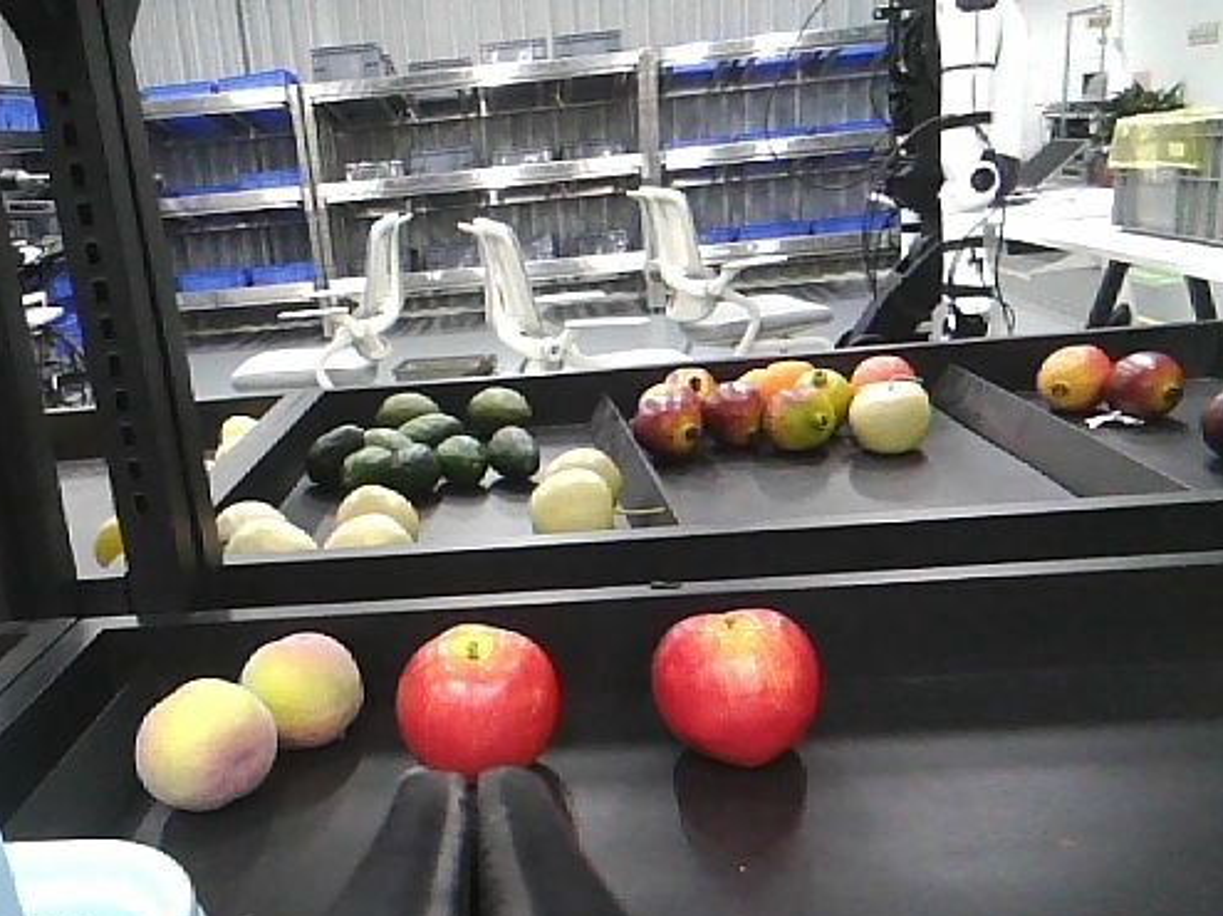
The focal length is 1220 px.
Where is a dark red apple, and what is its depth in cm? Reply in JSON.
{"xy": [1147, 382], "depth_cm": 132.8}
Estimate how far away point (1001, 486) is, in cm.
120.2
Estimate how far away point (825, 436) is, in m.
1.362
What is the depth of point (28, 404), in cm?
90.1
